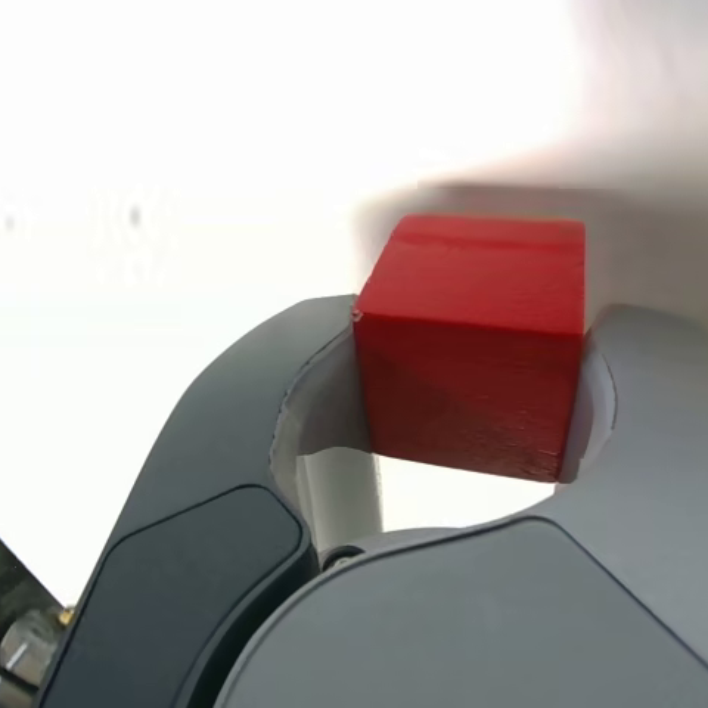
What would you say the width of the red cube is?
around 3.9 centimeters
